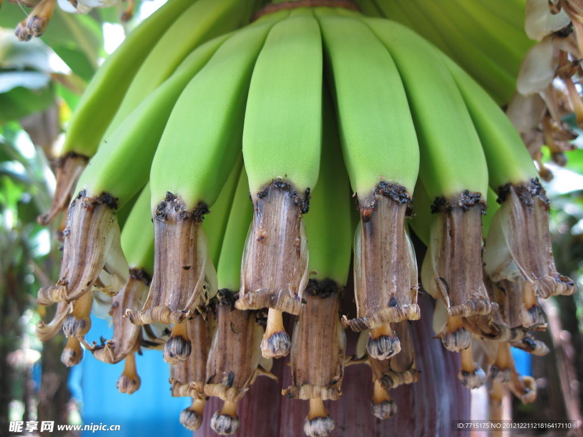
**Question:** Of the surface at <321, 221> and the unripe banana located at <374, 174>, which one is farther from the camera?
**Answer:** The surface at <321, 221>

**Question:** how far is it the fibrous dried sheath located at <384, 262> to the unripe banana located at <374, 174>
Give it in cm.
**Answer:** Around 2.8 centimetres

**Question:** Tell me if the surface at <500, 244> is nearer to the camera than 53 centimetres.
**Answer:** Yes

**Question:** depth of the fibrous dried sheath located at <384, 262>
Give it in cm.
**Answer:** Around 19.3 centimetres

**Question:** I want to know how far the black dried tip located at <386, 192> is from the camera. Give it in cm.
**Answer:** Around 19.5 centimetres

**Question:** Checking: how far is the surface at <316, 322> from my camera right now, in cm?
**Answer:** Around 21.8 centimetres

